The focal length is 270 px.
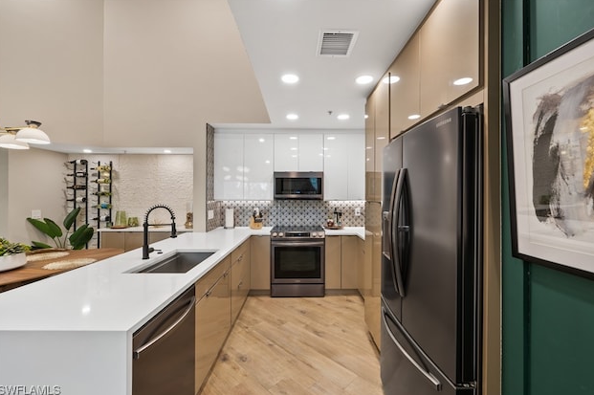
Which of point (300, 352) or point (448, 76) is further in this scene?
point (300, 352)

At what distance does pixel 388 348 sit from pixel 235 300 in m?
1.75

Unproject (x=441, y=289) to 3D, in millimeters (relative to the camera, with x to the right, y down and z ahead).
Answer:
(638, 406, 1175)

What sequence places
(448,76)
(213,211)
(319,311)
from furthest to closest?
(213,211) > (319,311) > (448,76)

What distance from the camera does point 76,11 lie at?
3.95 meters

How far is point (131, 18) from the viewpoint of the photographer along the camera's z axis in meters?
3.94

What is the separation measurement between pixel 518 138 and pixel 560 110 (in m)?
0.15

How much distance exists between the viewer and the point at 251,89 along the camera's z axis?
3934 mm

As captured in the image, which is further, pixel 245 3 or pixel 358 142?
pixel 358 142

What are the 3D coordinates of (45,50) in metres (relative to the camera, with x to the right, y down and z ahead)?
(-3.52, -2.06, 3.81)

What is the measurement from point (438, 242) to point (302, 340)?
198cm

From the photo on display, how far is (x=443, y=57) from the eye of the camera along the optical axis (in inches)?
50.7

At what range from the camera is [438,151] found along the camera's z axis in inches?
47.5

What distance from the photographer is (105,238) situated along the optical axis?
13.8 feet

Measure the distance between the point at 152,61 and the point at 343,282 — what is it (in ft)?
14.0

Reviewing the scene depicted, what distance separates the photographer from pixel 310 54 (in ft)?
6.31

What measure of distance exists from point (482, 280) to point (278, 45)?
5.84 feet

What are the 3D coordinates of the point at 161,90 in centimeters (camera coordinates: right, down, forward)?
(-200, -158, 397)

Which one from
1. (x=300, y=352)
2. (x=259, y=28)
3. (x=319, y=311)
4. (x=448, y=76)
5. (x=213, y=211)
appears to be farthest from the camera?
(x=213, y=211)

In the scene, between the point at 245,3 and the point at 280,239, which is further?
the point at 280,239

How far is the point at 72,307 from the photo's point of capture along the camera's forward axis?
124 centimetres

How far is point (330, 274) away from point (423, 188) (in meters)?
2.74

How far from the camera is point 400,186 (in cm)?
146
